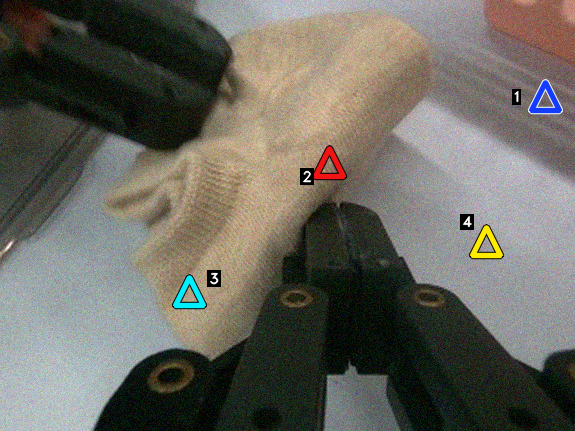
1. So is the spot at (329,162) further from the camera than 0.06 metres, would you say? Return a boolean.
True
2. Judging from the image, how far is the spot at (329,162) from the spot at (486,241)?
Approximately 0.06 metres.
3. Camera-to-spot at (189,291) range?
Approximately 0.09 metres.
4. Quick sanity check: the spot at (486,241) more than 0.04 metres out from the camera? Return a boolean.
True
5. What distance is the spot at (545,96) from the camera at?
Approximately 0.11 metres.
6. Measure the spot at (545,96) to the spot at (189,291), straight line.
Approximately 0.11 metres.
